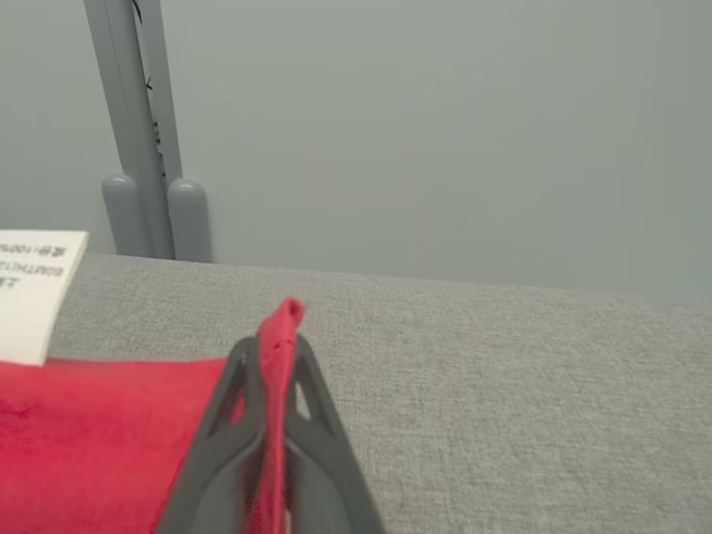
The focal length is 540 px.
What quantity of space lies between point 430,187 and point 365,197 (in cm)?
6.2

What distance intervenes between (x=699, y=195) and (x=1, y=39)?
2.146ft

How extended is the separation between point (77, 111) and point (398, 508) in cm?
49.8

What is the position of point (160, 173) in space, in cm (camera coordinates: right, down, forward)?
(-20.8, -10.1, 55.7)

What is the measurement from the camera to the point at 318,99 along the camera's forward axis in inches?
19.47

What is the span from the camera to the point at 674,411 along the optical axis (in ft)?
0.663

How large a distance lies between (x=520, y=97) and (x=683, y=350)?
316 mm

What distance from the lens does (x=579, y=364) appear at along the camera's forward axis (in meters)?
0.218

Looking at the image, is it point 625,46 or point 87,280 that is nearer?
point 87,280

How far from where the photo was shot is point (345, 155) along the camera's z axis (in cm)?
52.8

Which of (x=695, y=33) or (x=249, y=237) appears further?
(x=249, y=237)

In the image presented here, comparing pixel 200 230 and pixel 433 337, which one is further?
pixel 200 230

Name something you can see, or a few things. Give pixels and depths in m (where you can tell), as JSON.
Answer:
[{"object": "white care label", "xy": [3, 295]}, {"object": "grey post", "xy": [134, 85], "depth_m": 0.490}]

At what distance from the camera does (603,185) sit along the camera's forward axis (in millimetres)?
550

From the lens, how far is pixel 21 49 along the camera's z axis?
0.460 m

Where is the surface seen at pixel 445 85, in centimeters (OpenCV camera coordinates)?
(7.2, -15.4, 48.9)

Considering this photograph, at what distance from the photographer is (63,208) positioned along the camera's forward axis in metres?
0.570

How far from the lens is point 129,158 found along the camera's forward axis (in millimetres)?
535
